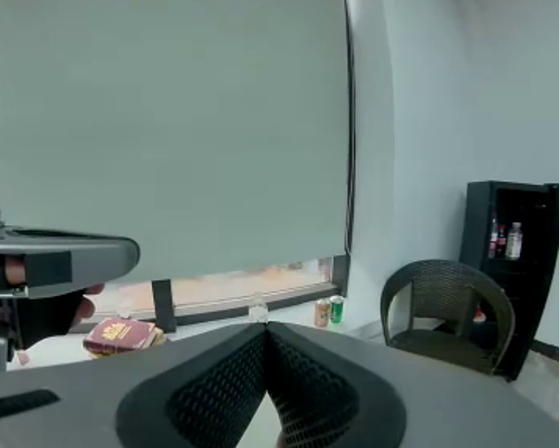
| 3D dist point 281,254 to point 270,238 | 3.8 in. |
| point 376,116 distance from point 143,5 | 44.2 in. |
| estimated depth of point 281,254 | 42.1 in. |
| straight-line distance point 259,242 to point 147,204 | 18.7 in. |
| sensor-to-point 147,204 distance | 30.9 in. |
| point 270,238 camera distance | 40.6 in. |
